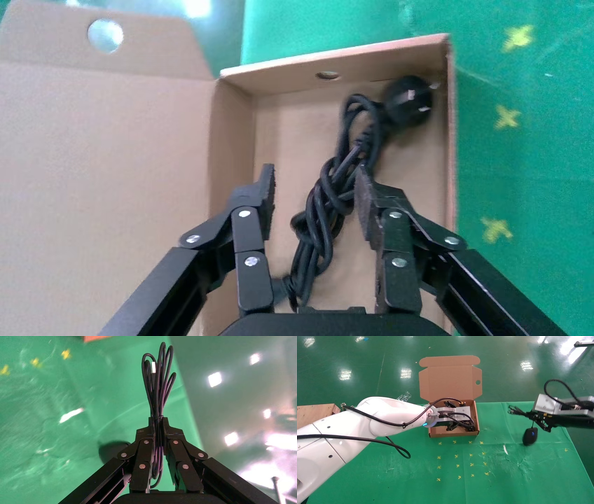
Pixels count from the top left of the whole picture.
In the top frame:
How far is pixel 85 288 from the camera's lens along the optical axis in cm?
22.1

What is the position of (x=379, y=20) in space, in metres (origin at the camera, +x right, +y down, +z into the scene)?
(0.064, -0.120, 0.239)

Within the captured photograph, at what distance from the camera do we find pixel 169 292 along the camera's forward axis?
86 mm

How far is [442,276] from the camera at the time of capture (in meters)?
0.104

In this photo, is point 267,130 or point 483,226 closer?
point 483,226

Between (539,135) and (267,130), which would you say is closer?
(539,135)

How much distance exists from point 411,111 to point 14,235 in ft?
0.949

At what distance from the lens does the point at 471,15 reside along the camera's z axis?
20.9cm

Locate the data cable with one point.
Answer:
(337, 202)

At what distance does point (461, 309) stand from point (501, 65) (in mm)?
173

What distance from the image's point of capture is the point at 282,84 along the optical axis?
0.252 m

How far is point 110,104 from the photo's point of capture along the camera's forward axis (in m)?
0.220

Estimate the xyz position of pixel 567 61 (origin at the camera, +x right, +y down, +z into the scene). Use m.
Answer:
(0.160, -0.066, 0.180)

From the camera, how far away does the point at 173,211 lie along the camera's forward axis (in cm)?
23.0

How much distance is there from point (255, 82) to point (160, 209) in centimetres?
12.4

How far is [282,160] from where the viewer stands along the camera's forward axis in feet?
0.883

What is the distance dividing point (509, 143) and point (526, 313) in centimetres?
14.7
